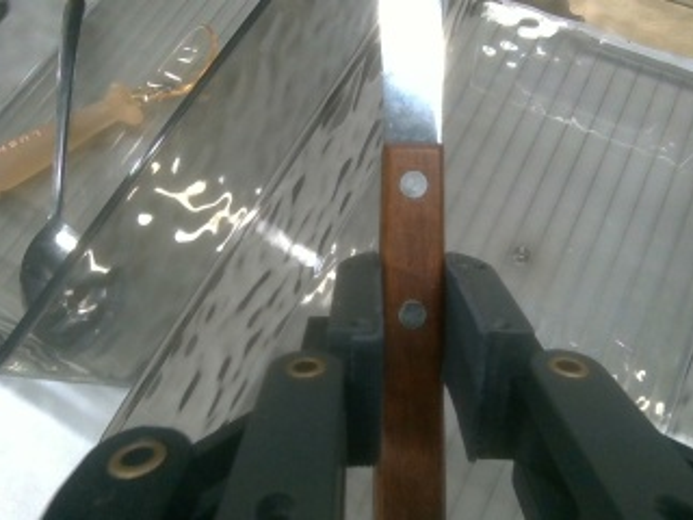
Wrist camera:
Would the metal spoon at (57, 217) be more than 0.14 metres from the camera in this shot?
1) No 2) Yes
2
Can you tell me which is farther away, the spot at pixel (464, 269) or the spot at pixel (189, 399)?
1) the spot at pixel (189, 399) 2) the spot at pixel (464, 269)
1
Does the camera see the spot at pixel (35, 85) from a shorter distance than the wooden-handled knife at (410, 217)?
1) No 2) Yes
1
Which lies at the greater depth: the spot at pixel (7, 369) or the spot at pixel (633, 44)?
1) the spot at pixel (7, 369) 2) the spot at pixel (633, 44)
2
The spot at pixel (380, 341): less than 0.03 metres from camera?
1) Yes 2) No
2
